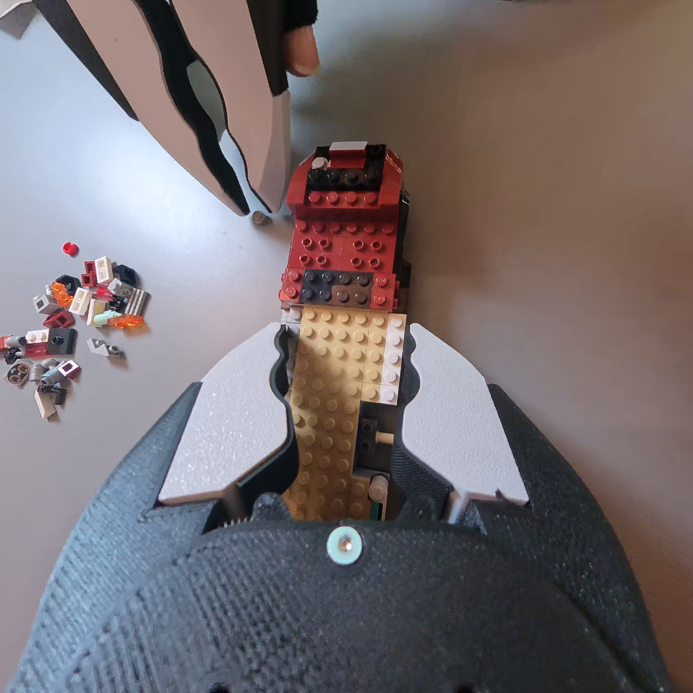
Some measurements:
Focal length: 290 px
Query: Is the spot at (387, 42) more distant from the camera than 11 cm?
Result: yes
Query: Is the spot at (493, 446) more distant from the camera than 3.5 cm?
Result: yes
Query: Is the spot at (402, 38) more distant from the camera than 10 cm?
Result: yes
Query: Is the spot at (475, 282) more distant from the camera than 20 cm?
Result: no
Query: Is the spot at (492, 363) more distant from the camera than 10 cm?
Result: yes
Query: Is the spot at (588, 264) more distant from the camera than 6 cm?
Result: yes
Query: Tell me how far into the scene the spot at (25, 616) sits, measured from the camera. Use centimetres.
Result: 16.2
